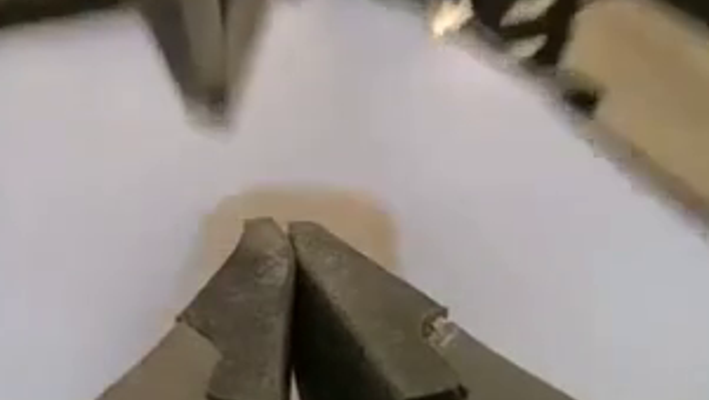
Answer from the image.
Has the point at <166, 116> got more than 63 cm of space between it and the camera? Write 1 for yes and 0 for no. 0
From where the camera stands, is the point at <62, 90> or the point at <441, 271> closer? The point at <441, 271>
Where along the depth axis is the point at <575, 194>, counting from the camera? 40.7 cm
Is the point at <52, 88> in excess of 20 cm from the lens? Write 1 for yes and 0 for no. 1
Is the separation between the point at <140, 205> and the camera under 20 cm? Write 1 for yes and 0 for no. 0
How far does the camera sit from the point at <345, 330>? 8.2 cm
